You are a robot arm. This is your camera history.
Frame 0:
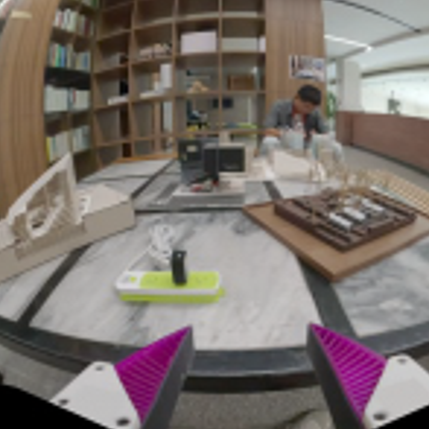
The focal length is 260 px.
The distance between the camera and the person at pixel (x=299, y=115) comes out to 2.08 m.
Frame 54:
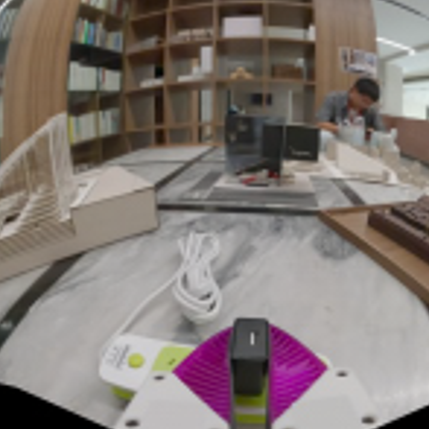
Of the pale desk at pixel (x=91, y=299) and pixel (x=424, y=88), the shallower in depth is the pale desk at pixel (x=91, y=299).
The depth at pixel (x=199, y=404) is 0.07 m.
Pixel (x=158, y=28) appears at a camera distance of 2.59 m.
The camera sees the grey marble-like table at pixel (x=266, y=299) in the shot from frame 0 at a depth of 0.43 m.
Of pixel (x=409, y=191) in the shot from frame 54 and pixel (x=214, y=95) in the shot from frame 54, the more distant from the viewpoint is pixel (x=214, y=95) in the shot from frame 54.
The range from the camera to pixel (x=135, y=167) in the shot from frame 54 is 1.14 m.
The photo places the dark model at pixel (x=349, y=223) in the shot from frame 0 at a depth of 0.60 m.
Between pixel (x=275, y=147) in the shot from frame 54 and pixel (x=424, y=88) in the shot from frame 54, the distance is 7.62 m.
